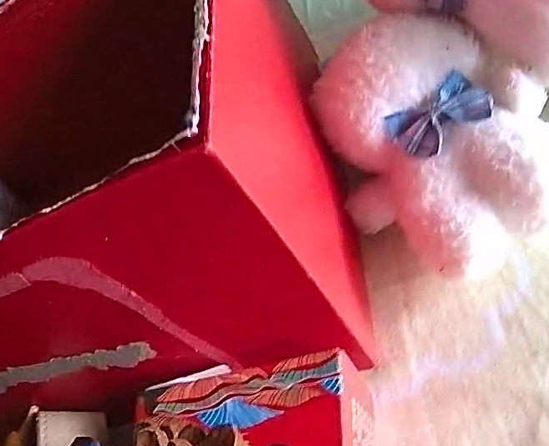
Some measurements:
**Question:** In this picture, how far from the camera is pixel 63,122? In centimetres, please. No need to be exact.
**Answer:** 37

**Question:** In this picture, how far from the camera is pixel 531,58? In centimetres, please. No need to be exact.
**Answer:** 22

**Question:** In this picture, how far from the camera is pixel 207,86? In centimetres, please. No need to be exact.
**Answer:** 16

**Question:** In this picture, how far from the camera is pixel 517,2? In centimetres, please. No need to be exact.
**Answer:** 22

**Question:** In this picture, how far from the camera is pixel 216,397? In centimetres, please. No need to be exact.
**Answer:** 22

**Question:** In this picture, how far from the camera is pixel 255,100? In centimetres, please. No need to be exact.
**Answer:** 20

